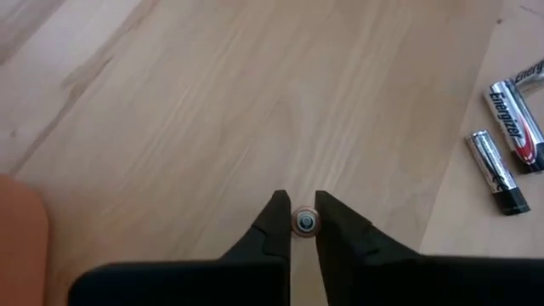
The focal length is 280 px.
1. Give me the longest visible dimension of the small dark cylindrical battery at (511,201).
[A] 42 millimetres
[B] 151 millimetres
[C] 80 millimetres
A
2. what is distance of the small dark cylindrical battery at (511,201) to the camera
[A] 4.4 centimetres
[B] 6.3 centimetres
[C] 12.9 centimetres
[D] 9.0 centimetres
C
